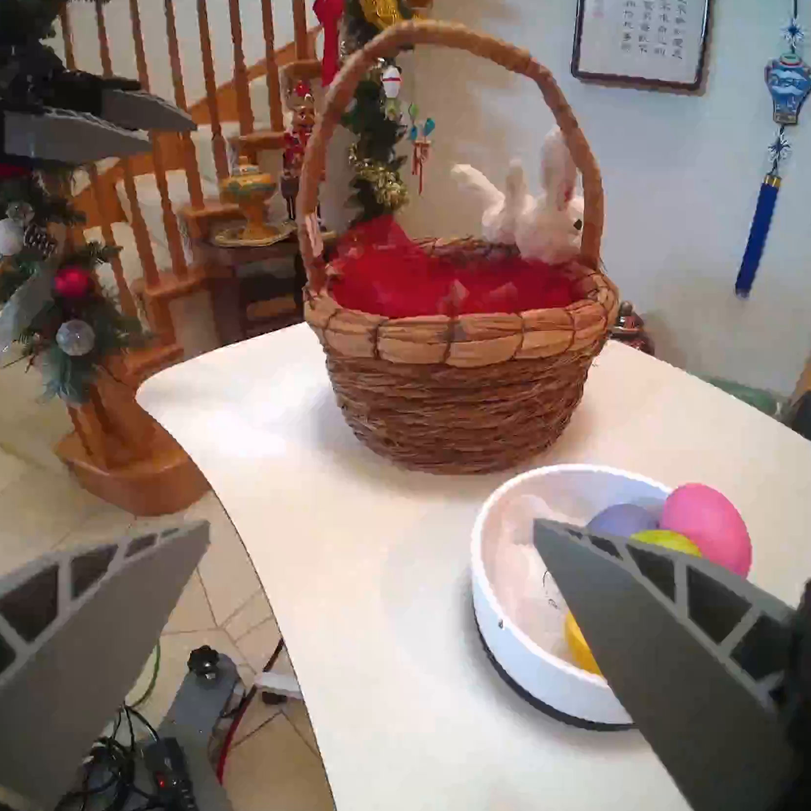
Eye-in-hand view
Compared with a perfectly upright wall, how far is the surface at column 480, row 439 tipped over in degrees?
7 deg
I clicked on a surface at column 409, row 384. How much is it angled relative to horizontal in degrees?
78 deg
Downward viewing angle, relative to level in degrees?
34 deg
